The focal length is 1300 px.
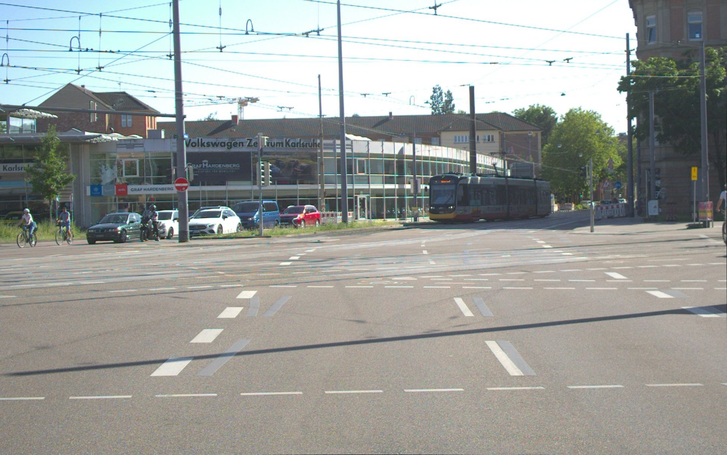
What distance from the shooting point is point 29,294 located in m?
22.3

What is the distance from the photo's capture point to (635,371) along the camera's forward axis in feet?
41.0

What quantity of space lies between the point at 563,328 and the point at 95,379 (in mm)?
6757

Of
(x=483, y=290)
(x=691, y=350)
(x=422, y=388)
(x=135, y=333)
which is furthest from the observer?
(x=483, y=290)

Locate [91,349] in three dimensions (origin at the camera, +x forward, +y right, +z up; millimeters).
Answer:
(14430, -3002, -1396)

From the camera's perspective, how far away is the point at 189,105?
180ft

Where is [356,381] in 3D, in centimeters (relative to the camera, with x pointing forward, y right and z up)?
(1178, -4, -143)

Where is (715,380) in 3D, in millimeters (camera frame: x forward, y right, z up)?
(11794, 3218, -1417)

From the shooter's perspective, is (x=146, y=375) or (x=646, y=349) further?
(x=646, y=349)

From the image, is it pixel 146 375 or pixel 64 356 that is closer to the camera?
pixel 146 375

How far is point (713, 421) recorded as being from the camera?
954cm

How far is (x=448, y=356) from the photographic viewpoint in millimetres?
13637

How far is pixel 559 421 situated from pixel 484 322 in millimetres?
7834

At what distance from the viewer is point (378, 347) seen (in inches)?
569

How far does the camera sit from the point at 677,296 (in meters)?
21.1

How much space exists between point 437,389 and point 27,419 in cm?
347

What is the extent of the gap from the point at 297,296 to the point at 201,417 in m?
11.5

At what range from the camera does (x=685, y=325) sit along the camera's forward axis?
16.8 metres

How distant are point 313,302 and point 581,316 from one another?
4236 millimetres

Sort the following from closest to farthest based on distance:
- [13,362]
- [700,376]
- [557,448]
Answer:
[557,448]
[700,376]
[13,362]

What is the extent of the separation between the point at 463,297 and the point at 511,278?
422 centimetres

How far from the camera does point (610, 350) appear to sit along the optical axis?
14.2 metres

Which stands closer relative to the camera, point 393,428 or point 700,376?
point 393,428
